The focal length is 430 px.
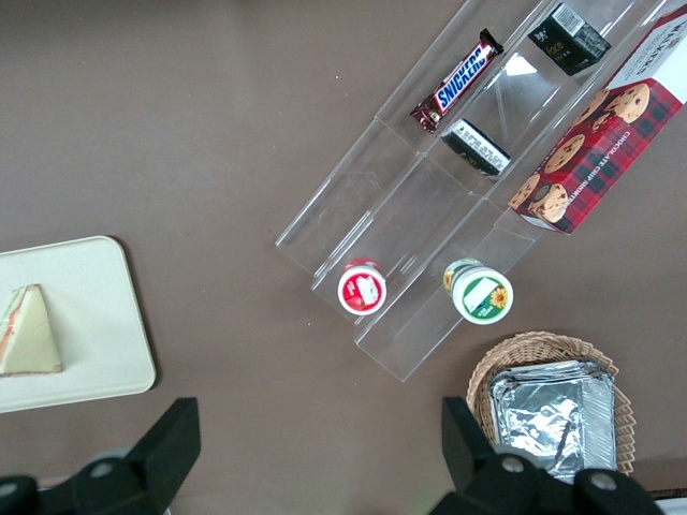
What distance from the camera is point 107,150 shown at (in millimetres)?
616

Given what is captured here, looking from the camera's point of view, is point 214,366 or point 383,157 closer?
point 383,157

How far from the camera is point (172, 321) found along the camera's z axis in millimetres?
663

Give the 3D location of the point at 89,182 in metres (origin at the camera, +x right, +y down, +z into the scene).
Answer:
(-0.380, -0.104, 0.625)

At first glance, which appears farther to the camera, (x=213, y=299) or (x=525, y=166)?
(x=213, y=299)

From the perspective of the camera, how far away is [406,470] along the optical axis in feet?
2.255

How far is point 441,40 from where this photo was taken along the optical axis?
1.859ft

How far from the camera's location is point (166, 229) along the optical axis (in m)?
0.634

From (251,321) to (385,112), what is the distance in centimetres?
36.7

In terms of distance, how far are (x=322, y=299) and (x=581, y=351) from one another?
379 mm

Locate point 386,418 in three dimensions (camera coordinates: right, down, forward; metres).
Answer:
(0.058, 0.260, 0.674)

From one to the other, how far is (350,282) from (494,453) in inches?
13.06

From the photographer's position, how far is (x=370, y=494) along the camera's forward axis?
0.698m

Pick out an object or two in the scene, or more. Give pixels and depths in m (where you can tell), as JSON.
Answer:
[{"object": "sandwich", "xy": [27, 333]}, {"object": "tray", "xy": [102, 321], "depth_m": 0.668}]

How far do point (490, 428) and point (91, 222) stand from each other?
66.4cm

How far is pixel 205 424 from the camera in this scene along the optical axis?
0.688 metres

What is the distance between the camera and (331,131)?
1.966ft
